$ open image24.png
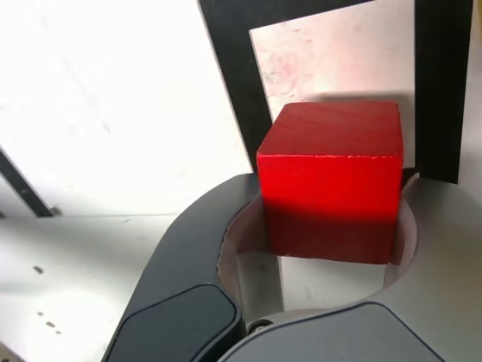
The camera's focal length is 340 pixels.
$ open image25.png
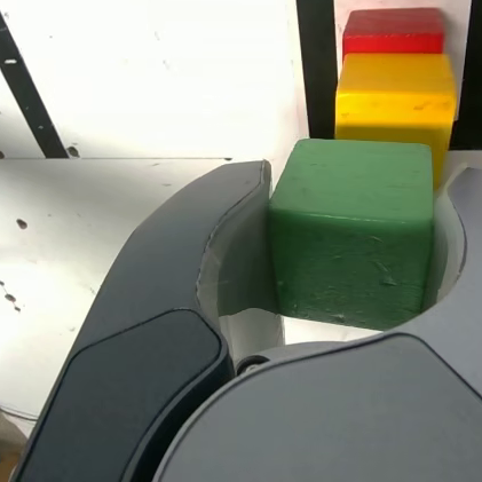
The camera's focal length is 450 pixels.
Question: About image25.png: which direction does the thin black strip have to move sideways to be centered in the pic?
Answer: right

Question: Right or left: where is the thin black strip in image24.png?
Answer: right

